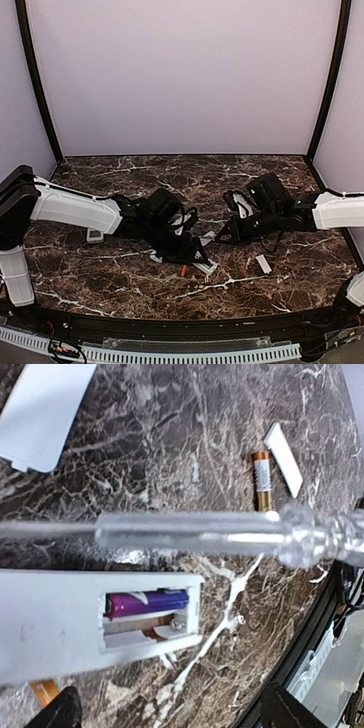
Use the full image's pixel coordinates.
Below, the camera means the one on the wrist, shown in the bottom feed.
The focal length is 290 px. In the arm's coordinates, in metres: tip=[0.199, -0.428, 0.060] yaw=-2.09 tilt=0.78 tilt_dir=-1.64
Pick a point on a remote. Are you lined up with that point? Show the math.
Remote: pixel (3, 625)
Where the gripper would land if lowered vertically: (103, 653)
Error right in the picture ≈ -0.047 m
Error up in the picture ≈ 0.033 m
Picture right, in the arm's axes = (cos(yaw), sin(yaw)) = (cos(-2.09), sin(-2.09)) = (-0.496, -0.868)
Picture up, in the arm's axes = (-sin(yaw), cos(yaw)) = (0.868, -0.496)
Move = error right · picture right + error up · picture up = -0.047 · (-0.496, -0.868) + 0.033 · (0.868, -0.496) = (0.052, 0.024) m
Goal = tip + move = (0.199, -0.428) + (0.052, 0.024) = (0.251, -0.404) m
Distance to move = √(0.052² + 0.024²) = 0.057 m
Lined up (within 0.02 m)? 0.057 ≥ 0.02, so no
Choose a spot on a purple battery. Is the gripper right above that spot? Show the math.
Purple battery: pixel (148, 602)
Where the gripper would land if lowered vertically: (103, 653)
Error right in the picture ≈ 0.011 m
Error up in the picture ≈ 0.028 m
Picture right, in the arm's axes = (cos(yaw), sin(yaw)) = (cos(-2.09), sin(-2.09)) = (-0.496, -0.868)
Picture up, in the arm's axes = (-sin(yaw), cos(yaw)) = (0.868, -0.496)
Move = error right · picture right + error up · picture up = 0.011 · (-0.496, -0.868) + 0.028 · (0.868, -0.496) = (0.019, -0.023) m
Goal = tip + move = (0.199, -0.428) + (0.019, -0.023) = (0.218, -0.451) m
Distance to move = √(0.019² + (-0.023)²) = 0.030 m
Lined up (within 0.02 m)? 0.030 ≥ 0.02, so no
